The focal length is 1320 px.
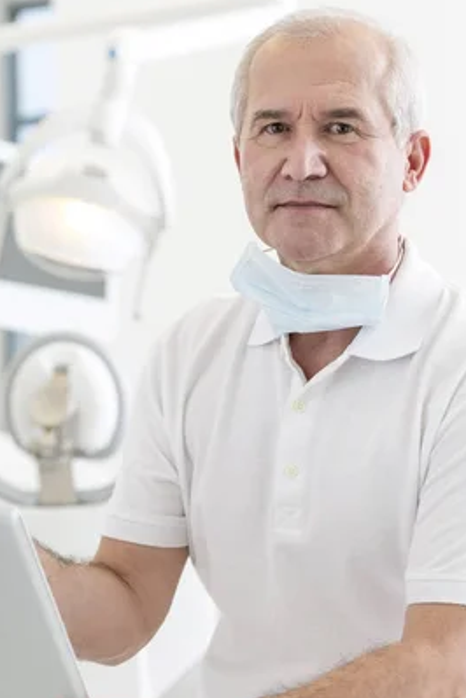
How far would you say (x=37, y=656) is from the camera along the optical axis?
4.10ft

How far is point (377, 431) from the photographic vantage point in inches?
56.2

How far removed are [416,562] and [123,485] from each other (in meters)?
0.42

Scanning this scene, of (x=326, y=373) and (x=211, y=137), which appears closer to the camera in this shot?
(x=326, y=373)

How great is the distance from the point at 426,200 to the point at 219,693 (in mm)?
1803

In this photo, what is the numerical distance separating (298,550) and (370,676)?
0.24 m

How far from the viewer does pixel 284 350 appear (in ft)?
5.06

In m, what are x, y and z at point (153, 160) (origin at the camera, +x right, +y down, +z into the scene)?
(-0.15, -0.35, 2.42)

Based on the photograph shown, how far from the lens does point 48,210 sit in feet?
7.47

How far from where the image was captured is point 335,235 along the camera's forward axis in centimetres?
149

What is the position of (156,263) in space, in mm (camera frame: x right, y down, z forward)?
(-204, -230, 3528)

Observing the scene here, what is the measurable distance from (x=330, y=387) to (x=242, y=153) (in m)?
0.30

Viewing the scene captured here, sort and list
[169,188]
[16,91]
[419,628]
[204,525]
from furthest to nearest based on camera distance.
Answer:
[16,91] > [169,188] > [204,525] > [419,628]

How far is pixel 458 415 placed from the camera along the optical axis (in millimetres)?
1366

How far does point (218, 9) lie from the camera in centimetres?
235

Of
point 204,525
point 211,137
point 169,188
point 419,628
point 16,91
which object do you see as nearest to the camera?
point 419,628

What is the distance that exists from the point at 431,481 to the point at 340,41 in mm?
503

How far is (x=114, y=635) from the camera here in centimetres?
152

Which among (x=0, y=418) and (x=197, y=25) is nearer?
(x=197, y=25)

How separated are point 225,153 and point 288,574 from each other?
2.15m

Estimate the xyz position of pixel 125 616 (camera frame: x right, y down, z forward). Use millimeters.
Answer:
(-124, 309, 1528)

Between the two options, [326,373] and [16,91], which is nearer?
[326,373]

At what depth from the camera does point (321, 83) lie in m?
1.47
